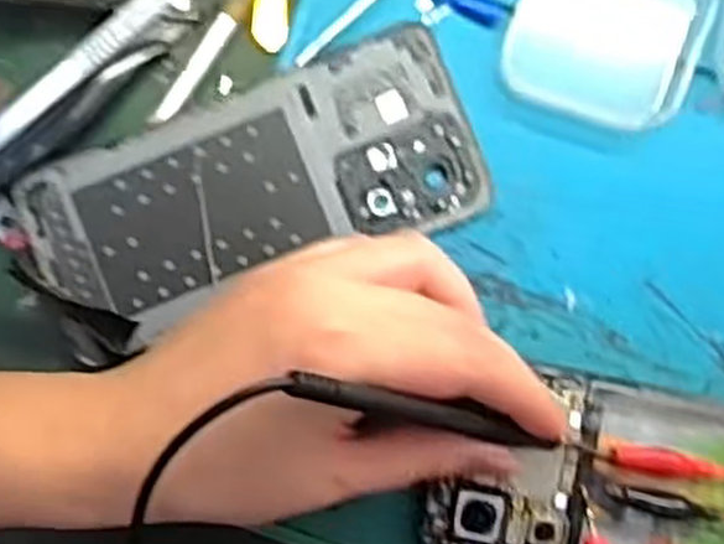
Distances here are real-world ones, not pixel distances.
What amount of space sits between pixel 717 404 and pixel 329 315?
0.155m

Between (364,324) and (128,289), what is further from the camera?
(128,289)

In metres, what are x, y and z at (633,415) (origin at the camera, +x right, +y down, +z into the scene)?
(0.089, 0.050, 0.347)

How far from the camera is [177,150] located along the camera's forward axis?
1.120 ft

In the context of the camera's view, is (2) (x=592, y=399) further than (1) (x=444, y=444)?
Yes

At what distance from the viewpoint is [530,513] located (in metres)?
0.334

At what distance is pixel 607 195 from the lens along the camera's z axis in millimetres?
367

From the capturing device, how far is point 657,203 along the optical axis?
370mm

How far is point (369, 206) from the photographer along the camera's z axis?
35.3 centimetres

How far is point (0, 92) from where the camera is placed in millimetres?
349

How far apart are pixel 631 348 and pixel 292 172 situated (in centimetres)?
13.3

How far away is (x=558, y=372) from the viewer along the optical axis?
1.141ft

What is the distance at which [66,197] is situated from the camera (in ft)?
1.097

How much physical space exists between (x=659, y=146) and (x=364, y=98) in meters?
0.105

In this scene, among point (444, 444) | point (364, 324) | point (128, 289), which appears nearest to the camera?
point (364, 324)

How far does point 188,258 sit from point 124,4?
0.097 metres

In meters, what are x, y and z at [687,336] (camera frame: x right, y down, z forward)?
(0.110, 0.024, 0.361)

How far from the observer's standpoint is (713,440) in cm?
34.9

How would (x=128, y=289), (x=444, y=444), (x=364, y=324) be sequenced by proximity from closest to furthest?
(x=364, y=324)
(x=444, y=444)
(x=128, y=289)

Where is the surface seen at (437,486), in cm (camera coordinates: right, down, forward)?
(2.4, 7.3, 33.2)

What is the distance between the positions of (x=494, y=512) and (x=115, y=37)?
0.214 metres

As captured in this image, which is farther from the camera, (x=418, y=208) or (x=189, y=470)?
(x=418, y=208)

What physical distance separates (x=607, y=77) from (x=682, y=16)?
0.107 feet
